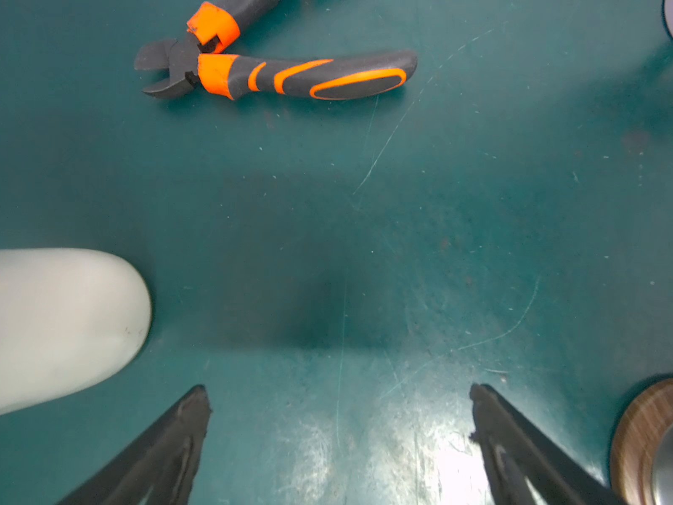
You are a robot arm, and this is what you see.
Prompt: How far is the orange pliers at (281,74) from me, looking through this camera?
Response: about 15 cm

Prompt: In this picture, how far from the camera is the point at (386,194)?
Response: about 16 cm

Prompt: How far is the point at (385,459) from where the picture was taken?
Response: about 15 cm

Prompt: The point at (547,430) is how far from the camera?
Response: about 15 cm

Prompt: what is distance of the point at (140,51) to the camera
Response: about 16 cm

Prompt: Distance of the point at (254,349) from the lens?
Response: about 15 cm

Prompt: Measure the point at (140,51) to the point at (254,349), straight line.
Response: about 17 cm

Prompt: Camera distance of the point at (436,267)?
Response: about 16 cm

